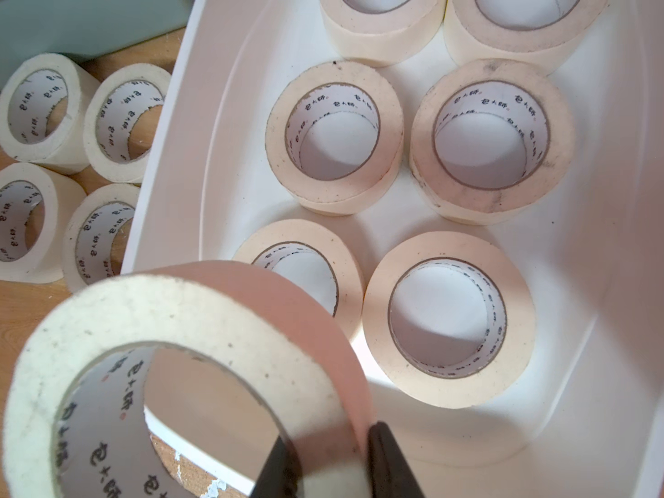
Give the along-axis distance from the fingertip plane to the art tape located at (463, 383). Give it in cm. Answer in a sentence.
I'd say 7.7 centimeters.
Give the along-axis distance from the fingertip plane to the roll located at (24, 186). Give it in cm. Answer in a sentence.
I'd say 24.9 centimeters.
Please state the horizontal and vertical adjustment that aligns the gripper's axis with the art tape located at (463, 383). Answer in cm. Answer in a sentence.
To center the art tape located at (463, 383) on the tool axis, the gripper moves 7.7 centimeters right and 5.5 centimeters down.
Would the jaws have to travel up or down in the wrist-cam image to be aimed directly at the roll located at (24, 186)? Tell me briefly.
Looks like up.
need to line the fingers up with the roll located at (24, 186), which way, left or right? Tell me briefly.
Hmm, left.
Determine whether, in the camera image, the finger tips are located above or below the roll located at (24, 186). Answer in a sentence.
The finger tips appear below the roll located at (24, 186) in the camera image.
